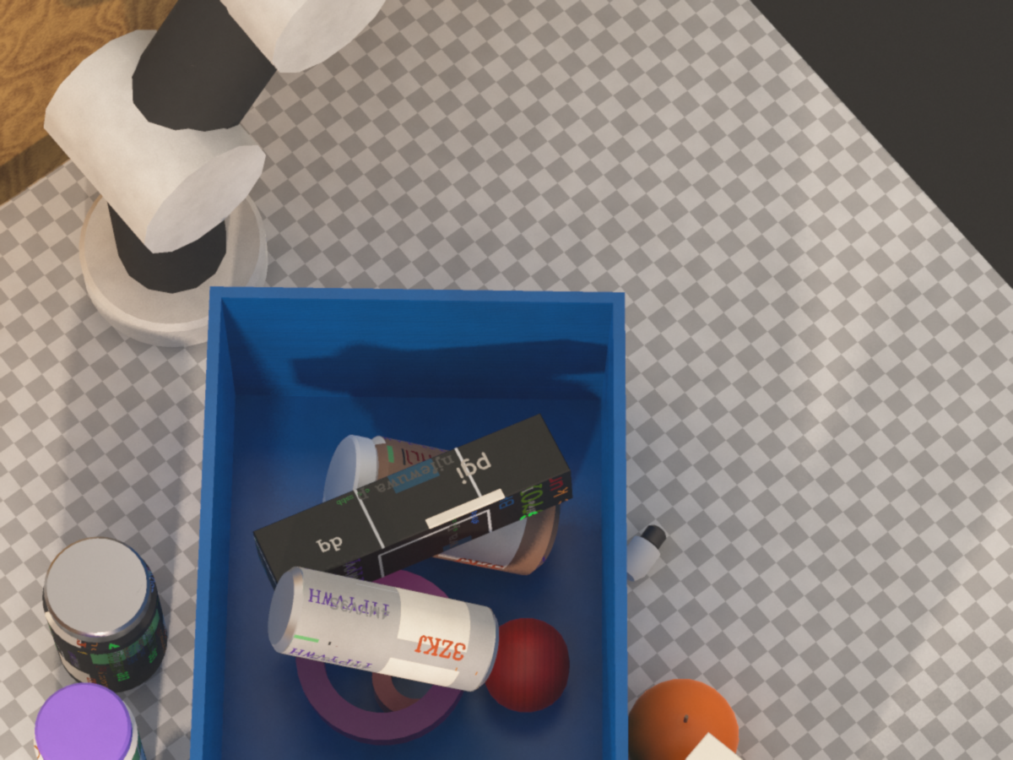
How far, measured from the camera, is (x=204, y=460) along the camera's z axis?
2.10 metres

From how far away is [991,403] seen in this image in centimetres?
230.9

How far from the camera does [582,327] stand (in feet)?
7.16

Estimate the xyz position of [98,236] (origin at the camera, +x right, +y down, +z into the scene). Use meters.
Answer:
(-0.274, -0.097, 2.303)

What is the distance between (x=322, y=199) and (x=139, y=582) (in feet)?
1.16

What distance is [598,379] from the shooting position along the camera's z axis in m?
2.27

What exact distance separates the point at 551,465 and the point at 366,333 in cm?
15.7

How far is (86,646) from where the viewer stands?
2.13m

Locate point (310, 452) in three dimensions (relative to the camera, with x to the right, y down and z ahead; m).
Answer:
(-0.131, 0.048, 2.283)

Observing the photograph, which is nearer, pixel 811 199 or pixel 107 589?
pixel 107 589

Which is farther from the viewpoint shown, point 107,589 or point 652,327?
point 652,327

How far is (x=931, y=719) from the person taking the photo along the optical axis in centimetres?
222.6

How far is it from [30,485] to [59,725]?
9.88 inches

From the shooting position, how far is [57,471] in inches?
89.66

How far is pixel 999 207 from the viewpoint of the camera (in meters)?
3.40

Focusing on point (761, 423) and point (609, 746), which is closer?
point (609, 746)

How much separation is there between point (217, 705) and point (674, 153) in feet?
1.69
